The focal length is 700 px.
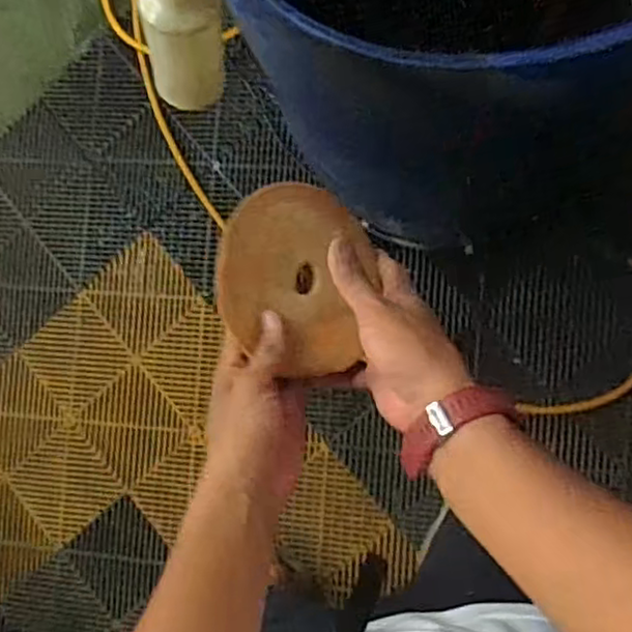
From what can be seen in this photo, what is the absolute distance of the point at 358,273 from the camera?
48.5cm

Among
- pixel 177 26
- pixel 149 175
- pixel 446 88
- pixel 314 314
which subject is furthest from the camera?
pixel 149 175

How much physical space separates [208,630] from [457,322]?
1081 mm

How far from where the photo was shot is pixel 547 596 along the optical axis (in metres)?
0.388

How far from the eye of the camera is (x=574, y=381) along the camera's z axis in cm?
136.2

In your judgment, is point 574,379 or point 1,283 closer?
point 574,379

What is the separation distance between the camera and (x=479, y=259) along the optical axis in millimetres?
1375

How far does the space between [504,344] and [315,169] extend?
509 mm

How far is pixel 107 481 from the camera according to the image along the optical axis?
1487 mm

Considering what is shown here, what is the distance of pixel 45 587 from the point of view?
57.14 inches

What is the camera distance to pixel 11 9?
1.567 metres

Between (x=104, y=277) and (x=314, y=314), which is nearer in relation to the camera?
(x=314, y=314)

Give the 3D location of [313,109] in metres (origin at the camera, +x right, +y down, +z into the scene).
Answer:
(-0.006, -0.403, 1.374)

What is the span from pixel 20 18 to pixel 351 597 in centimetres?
145.7

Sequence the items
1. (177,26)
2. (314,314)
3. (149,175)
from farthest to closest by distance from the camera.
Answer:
(149,175) > (177,26) > (314,314)

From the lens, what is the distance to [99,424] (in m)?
1.500

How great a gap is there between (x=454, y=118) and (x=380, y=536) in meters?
0.826

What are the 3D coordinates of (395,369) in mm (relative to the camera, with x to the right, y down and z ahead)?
(52, 35, 462)

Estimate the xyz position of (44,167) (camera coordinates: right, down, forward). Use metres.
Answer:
(-0.605, -0.330, 1.530)

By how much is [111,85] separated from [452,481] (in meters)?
1.326

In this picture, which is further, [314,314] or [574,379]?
[574,379]

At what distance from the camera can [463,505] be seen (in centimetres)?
42.6

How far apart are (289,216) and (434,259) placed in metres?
0.901
